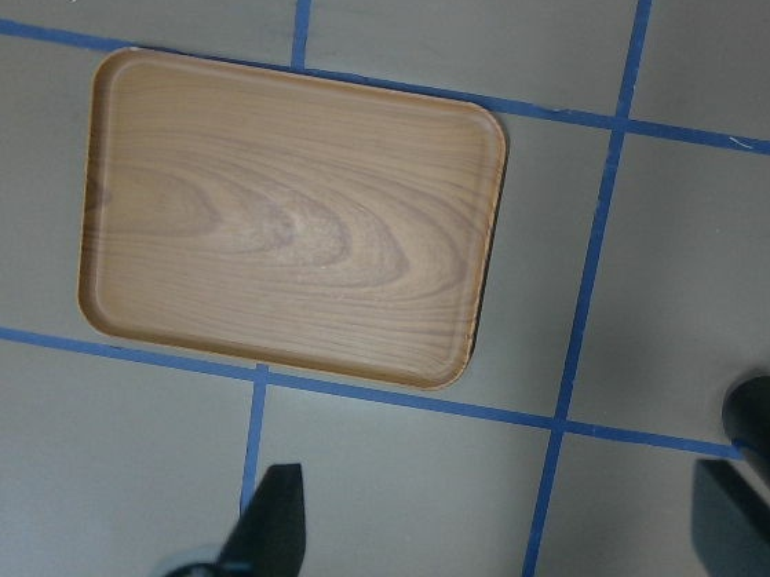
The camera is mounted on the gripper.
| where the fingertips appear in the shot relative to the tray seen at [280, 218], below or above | below |
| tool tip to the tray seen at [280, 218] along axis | 34.1 centimetres |
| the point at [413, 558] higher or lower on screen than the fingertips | lower |
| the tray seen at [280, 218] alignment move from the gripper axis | 14.2 centimetres left, then 4.3 centimetres up |
